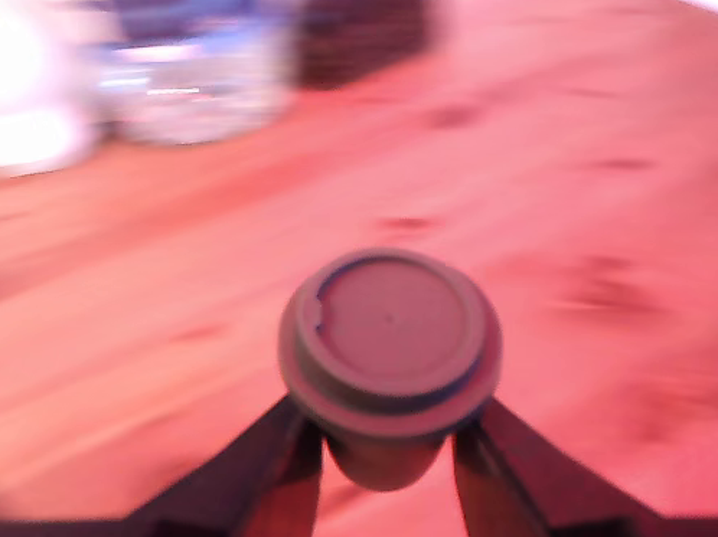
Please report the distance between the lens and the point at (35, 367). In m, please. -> It's about 0.372 m away.
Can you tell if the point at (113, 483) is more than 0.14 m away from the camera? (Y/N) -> Y
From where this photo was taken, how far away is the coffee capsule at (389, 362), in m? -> Roughly 0.093 m.
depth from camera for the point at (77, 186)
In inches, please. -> Looks like 20.3 in.
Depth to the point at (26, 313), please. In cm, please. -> I'd say 40.8 cm.
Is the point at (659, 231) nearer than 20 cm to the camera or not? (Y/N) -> N
